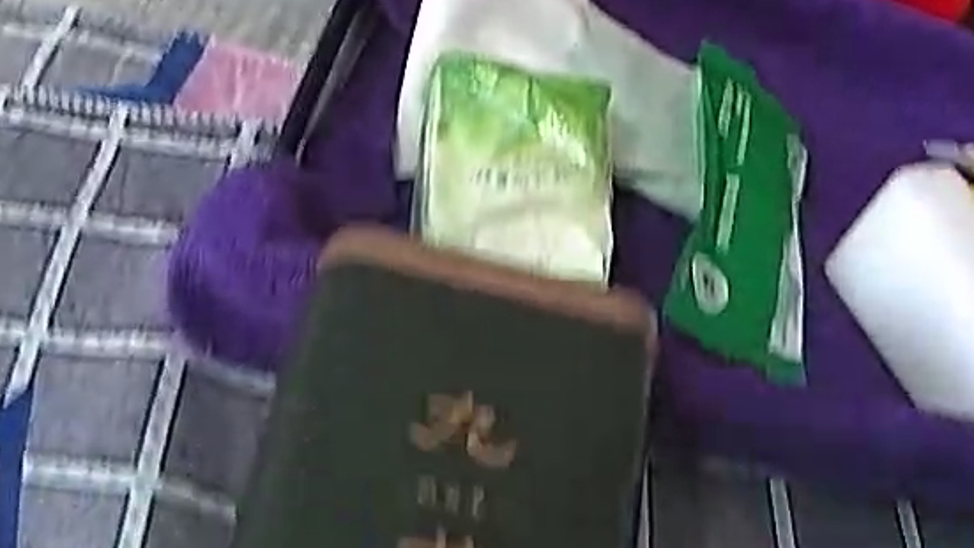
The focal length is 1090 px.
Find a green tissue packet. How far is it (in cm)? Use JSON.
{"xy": [511, 151], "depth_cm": 29.6}
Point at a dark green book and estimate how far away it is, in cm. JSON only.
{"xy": [453, 446], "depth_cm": 21.6}
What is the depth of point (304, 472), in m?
0.204
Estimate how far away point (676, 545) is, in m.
0.289
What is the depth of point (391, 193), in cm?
31.5
